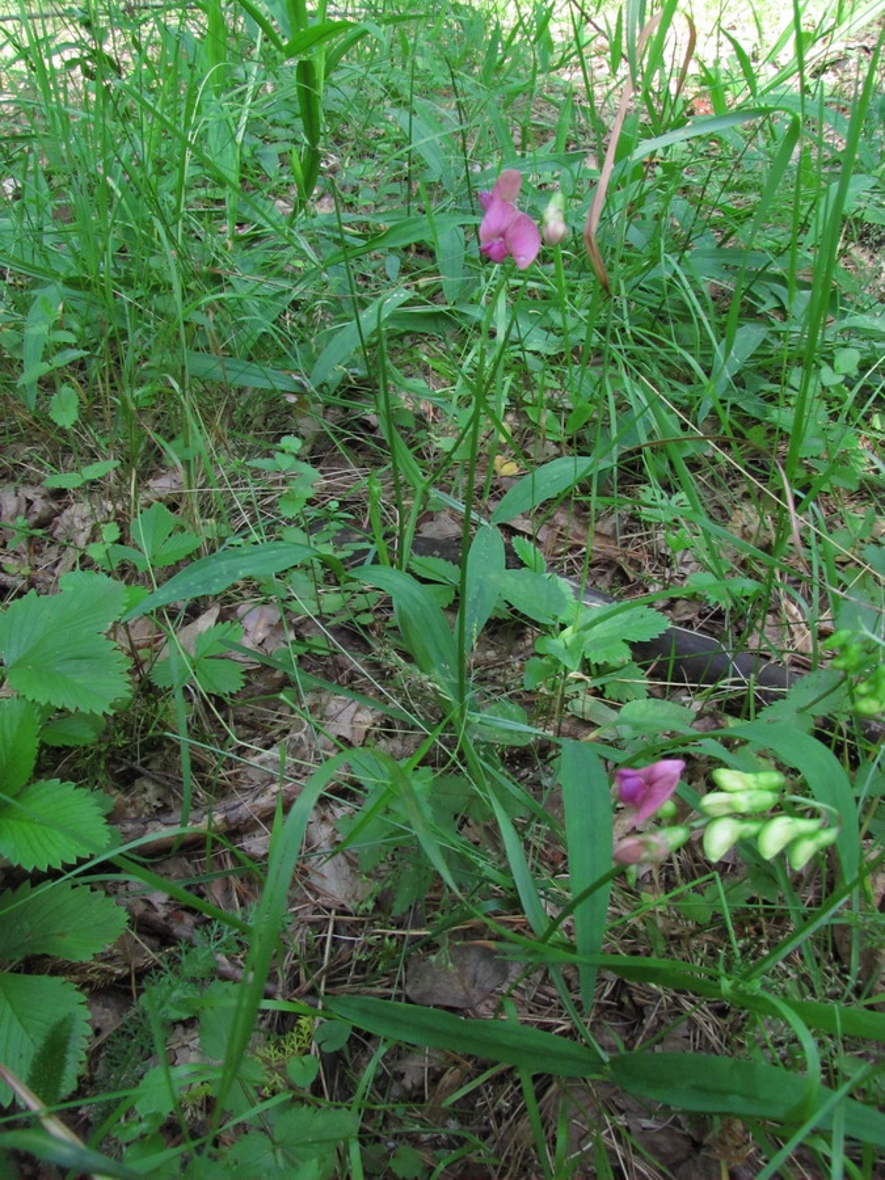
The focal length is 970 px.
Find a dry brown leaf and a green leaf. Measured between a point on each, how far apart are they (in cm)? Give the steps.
Dry brown leaf: at (455, 976), depth ≈ 38.2 cm
Green leaf: at (470, 1035), depth ≈ 32.6 cm
Offset in the image plane ≈ 0.5 cm
Depth offset = 38.2 - 32.6 = 5.6 cm
Straight-line distance = √(offset in the image plane² + depth offset²) = √(0.5² + 5.6²) = 5.6 cm
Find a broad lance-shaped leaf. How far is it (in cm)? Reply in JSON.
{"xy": [223, 573], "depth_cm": 41.8}
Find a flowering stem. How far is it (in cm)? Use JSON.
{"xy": [472, 460], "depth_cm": 35.7}
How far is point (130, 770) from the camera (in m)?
0.450
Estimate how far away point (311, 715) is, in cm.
46.2
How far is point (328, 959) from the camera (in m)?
0.388
